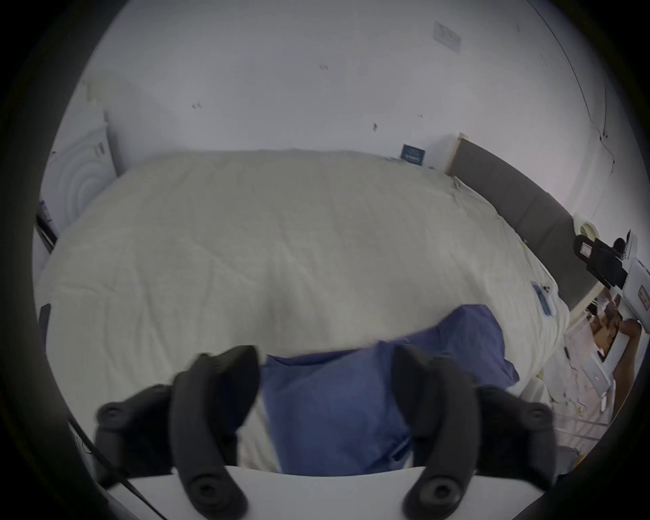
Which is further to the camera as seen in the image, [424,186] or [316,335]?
[424,186]

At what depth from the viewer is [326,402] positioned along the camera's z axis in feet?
0.642

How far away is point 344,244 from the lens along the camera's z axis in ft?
1.329

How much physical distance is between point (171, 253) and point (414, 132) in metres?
1.326

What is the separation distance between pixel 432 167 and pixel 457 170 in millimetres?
185

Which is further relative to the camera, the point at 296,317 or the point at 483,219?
the point at 483,219

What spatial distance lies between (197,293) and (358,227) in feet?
1.211

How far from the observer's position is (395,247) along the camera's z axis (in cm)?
42.9

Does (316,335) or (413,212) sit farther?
(413,212)

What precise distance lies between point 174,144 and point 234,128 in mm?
384

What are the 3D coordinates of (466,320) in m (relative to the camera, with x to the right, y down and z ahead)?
(0.246, 0.105, 0.267)

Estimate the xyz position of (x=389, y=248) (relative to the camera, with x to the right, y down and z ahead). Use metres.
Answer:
(0.146, -0.027, 0.422)

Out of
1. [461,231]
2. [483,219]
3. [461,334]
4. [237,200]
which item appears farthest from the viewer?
[483,219]

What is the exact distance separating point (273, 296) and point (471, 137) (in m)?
1.647

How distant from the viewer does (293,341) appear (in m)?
0.255

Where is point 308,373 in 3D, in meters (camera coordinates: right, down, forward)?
(-0.022, 0.148, 0.224)

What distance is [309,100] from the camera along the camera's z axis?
751 mm

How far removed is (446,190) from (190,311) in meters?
1.074

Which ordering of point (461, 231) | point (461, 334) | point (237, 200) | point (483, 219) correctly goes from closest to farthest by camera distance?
1. point (461, 334)
2. point (237, 200)
3. point (461, 231)
4. point (483, 219)

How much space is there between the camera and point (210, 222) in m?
0.387

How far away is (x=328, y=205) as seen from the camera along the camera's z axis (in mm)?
502

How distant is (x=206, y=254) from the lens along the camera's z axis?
0.327 m

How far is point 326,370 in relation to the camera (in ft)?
0.742
